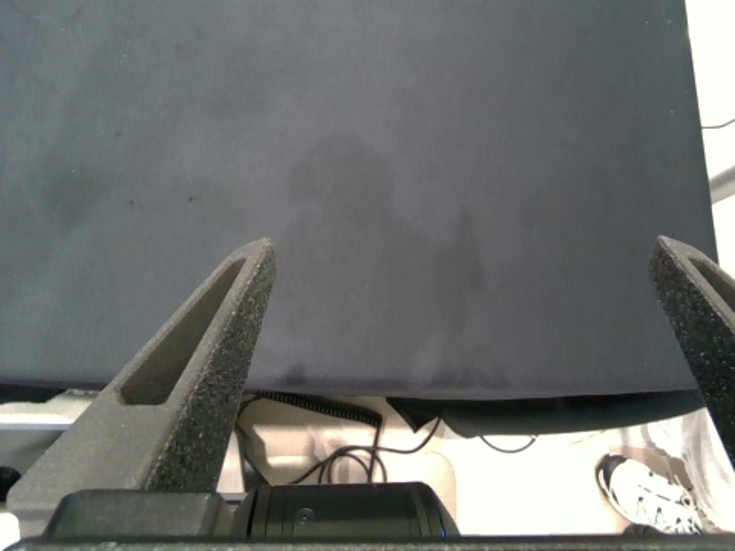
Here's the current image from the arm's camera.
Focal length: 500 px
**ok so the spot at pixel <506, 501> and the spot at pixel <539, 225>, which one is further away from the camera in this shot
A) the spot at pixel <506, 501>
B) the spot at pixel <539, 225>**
A

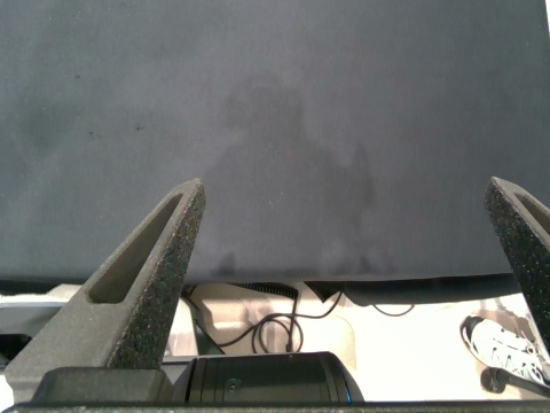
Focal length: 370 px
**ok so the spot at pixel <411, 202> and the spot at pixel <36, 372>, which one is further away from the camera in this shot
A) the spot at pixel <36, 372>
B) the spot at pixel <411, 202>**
B

